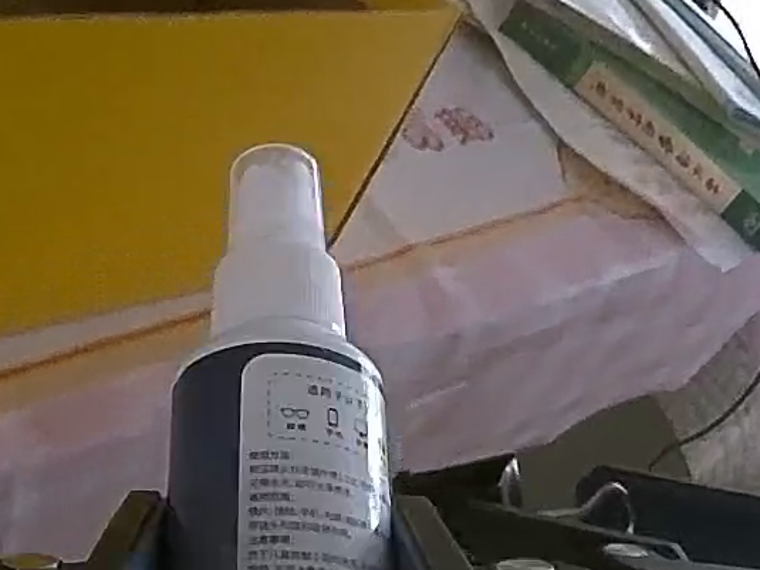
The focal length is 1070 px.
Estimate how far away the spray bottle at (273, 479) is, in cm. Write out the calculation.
True size ≈ 3.0 cm
Endpoints: (166, 479), (389, 479)
Size in pixels = 389 − 166 = 223 px
Distance = focal length × true size ÷ size in pixels = 1070 × 3.0 ÷ 223 = 14.4 cm
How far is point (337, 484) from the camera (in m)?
0.137
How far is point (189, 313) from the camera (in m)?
0.360
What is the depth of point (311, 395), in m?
0.144
